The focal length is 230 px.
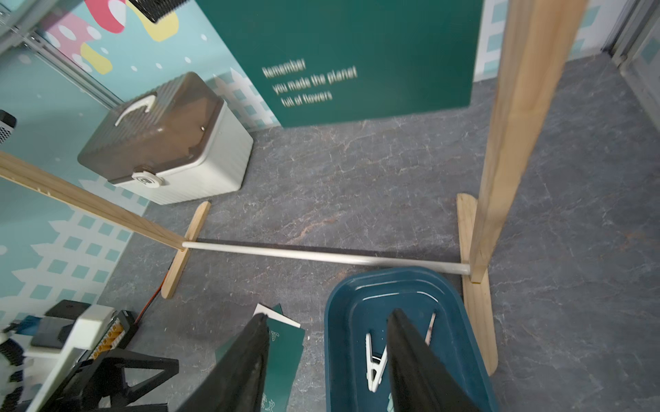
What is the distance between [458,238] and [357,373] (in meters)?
0.231

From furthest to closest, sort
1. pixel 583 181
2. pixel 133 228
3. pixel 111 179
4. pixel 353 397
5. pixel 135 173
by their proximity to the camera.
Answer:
pixel 111 179 > pixel 135 173 > pixel 133 228 > pixel 583 181 > pixel 353 397

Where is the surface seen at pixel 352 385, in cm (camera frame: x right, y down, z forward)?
(3.7, 22.7, 30.3)

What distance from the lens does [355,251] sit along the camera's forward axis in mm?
402

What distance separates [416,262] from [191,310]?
449mm

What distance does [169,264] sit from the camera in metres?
0.553

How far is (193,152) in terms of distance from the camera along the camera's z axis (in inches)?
18.82

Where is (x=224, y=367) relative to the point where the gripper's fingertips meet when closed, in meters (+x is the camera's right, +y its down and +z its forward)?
(-0.032, -0.009, -0.033)

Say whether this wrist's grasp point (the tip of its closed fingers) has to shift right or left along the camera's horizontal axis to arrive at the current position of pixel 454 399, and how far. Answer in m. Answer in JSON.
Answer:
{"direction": "right", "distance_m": 0.025}

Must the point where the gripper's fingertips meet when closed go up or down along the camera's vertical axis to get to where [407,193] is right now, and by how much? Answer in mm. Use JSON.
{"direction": "up", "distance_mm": 61}

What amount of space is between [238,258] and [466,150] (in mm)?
487

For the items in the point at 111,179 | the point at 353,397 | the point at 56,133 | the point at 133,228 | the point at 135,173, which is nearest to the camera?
the point at 353,397

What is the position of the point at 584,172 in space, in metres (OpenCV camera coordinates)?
(0.368, -0.036, 0.326)

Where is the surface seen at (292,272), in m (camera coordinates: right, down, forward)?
(-0.061, 0.125, 0.429)

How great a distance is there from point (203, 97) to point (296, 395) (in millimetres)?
557

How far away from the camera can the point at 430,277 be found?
0.292 metres

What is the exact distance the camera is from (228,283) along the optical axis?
471mm

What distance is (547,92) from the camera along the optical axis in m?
0.089

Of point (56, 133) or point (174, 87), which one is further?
point (56, 133)

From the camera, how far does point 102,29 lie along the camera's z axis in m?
0.552

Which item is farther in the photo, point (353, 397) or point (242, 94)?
point (242, 94)

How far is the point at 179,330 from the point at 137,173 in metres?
0.328

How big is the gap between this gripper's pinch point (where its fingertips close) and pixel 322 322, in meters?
0.302

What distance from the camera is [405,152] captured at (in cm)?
45.8

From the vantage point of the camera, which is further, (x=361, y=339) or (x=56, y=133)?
(x=56, y=133)

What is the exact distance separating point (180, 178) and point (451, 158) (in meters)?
0.579

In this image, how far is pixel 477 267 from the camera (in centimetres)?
26.2
